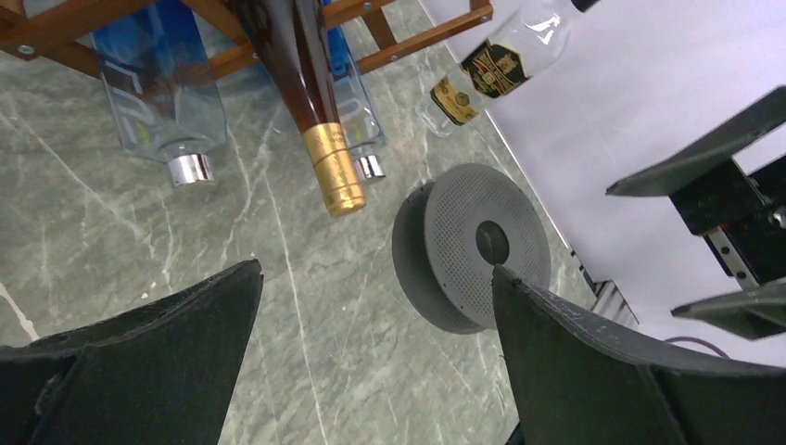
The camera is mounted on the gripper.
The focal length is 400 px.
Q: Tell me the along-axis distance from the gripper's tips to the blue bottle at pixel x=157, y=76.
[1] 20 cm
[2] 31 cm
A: 1
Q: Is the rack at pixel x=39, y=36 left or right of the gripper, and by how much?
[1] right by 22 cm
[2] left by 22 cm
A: 2
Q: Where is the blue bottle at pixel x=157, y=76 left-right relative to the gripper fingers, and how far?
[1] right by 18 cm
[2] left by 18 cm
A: 2
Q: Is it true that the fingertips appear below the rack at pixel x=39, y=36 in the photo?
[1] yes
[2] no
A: 1
